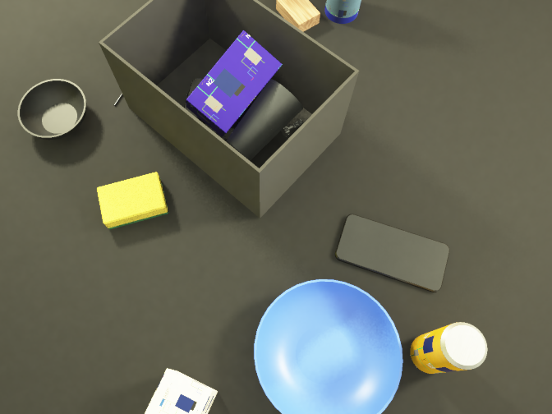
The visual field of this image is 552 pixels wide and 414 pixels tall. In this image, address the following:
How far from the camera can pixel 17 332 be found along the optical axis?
69.6 cm

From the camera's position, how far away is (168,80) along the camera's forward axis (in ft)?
2.79

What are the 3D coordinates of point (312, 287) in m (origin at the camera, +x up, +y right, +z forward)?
(-0.114, 0.051, 0.696)

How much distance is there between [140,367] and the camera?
684mm

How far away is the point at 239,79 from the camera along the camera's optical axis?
68.9 centimetres

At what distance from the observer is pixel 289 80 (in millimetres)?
802

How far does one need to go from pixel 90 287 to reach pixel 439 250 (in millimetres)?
523

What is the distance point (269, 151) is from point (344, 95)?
0.559 feet

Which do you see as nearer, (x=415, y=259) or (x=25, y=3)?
(x=415, y=259)

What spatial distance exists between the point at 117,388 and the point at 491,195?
63.1 centimetres

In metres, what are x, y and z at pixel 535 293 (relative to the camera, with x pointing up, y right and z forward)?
(-0.126, 0.376, 0.738)

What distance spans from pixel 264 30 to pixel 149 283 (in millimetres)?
417

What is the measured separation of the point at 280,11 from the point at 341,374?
63.3cm

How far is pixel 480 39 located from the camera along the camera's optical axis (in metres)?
0.90

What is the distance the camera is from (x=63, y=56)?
866 millimetres

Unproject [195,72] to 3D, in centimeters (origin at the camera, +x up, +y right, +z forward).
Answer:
(23.5, -14.2, 85.7)

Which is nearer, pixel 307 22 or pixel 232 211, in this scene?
pixel 232 211

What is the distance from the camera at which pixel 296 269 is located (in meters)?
0.74

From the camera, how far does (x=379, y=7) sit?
36.18 inches

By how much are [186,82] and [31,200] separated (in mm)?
323
